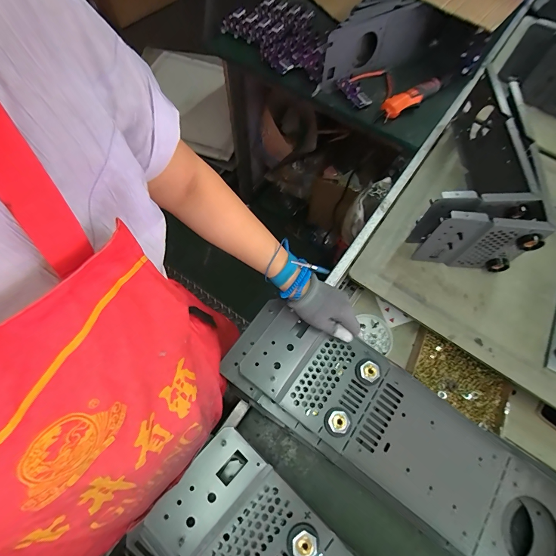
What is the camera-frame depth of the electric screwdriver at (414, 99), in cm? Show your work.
Edge pixels: (383, 112), (439, 79)
Physical size across the line of sight ≈ 17.9 cm
Size in pixels = √((439 - 383)² + (112 - 79)²) = 65 px
Focal length ≈ 320 px
Distance from the camera = focal length × physical size / size in pixels = 320 × 17.9 / 65 = 88.1 cm
